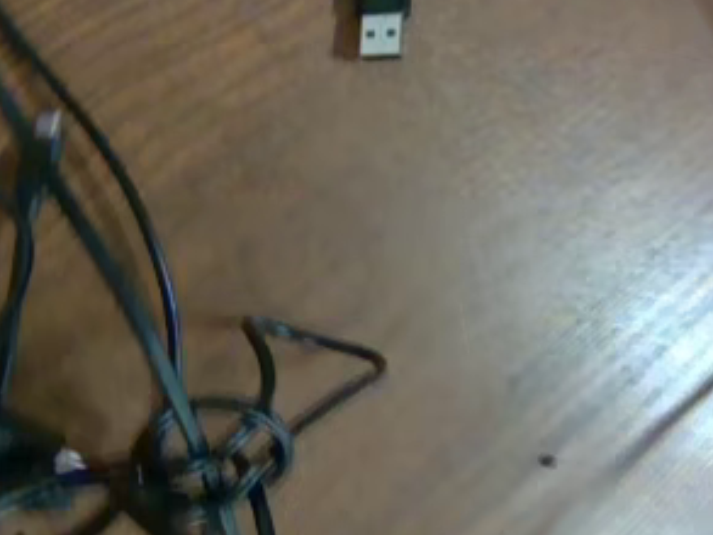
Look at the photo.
**Question:** What's the camera's distance to the point at (79, 302)?
**Answer:** approximately 206 millimeters

**Question:** How far off is the point at (388, 203) from whoever took this picture?
**Answer:** approximately 240 millimeters

**Question:** Depth estimate for the point at (239, 409), please.
**Answer:** approximately 220 millimeters

